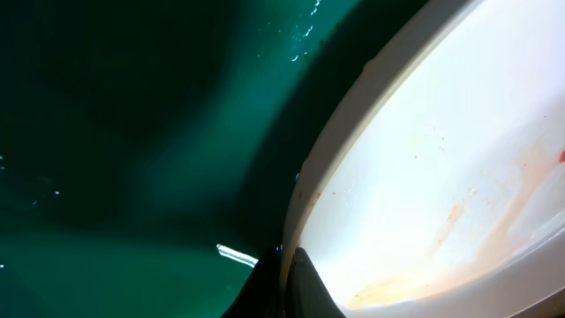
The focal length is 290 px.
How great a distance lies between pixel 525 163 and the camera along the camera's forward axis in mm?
108

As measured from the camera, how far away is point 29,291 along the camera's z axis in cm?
8.2

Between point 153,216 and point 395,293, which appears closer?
point 153,216

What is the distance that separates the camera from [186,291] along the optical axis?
4.03 inches

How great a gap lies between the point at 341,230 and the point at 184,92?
0.214ft

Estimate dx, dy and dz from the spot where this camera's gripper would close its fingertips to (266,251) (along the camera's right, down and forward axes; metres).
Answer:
(-0.005, -0.006, -0.007)

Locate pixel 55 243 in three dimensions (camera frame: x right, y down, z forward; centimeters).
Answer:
(-6.2, 2.2, 7.6)

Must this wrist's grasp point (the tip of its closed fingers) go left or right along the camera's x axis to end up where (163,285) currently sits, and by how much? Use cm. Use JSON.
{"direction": "left", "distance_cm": 4.0}

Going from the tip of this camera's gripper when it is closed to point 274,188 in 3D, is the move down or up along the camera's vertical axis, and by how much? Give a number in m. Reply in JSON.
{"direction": "up", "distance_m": 0.025}

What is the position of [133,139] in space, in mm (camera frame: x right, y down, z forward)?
(-35, -5, 66)

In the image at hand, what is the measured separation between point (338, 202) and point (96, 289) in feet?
0.265

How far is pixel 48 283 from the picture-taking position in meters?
0.083

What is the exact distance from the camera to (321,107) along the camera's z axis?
0.073 m

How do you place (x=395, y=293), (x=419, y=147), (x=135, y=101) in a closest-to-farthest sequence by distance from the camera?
(x=135, y=101) → (x=419, y=147) → (x=395, y=293)

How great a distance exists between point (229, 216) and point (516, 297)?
0.179 metres

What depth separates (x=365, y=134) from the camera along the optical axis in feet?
0.252

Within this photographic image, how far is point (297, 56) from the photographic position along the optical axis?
0.206 feet

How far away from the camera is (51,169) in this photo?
6.5 cm

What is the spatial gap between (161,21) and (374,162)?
6.4 centimetres

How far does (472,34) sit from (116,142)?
0.089 metres

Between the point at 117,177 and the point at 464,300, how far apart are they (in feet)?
0.589

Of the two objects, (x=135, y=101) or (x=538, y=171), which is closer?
(x=135, y=101)

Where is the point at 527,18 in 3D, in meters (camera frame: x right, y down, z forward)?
(0.062, -0.036, 0.072)

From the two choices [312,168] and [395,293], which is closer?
[312,168]

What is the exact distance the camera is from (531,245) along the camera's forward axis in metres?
0.153

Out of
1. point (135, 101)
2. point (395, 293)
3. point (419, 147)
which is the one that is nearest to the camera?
point (135, 101)

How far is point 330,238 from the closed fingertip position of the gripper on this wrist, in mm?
18
